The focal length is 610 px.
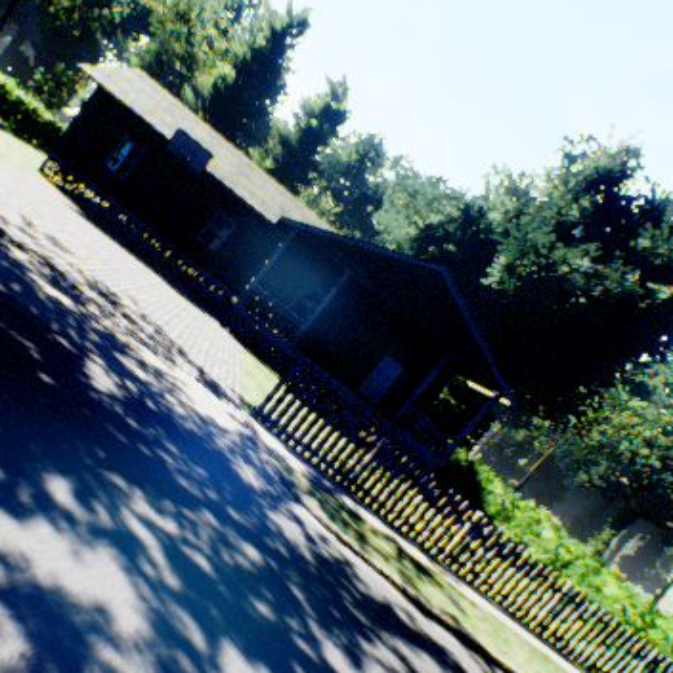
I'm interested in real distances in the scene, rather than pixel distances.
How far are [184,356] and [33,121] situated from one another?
33.1m

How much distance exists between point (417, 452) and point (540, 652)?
42.7 ft

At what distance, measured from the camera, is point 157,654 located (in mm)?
3582

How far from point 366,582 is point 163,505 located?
3.47 meters

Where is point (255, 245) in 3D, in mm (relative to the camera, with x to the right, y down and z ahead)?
(-3717, -3993, 27065)

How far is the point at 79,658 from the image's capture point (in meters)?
3.08

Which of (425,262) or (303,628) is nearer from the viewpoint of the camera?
(303,628)

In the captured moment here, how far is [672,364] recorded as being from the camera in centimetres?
8207

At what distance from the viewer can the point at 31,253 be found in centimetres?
1076

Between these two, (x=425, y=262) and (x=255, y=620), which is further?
(x=425, y=262)

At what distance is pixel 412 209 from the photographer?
42.9 metres

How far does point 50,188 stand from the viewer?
22.9m

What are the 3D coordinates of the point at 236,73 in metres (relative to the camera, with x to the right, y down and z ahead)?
(-9.64, -24.48, 57.41)

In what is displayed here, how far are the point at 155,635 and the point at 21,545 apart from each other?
102cm

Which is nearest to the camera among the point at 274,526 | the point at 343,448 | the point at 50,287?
the point at 274,526

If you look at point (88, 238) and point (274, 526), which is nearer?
point (274, 526)

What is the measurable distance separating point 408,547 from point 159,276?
15.4 m

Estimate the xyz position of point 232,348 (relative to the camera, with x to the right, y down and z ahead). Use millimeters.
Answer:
(-3354, 413, 19031)

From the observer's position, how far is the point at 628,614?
62.9 feet

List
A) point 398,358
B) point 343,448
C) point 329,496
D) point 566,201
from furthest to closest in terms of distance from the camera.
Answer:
point 566,201
point 398,358
point 343,448
point 329,496

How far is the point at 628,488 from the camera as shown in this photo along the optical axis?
84109 millimetres

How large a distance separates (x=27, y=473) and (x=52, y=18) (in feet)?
225

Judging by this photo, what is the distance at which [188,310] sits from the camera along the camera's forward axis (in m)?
19.7
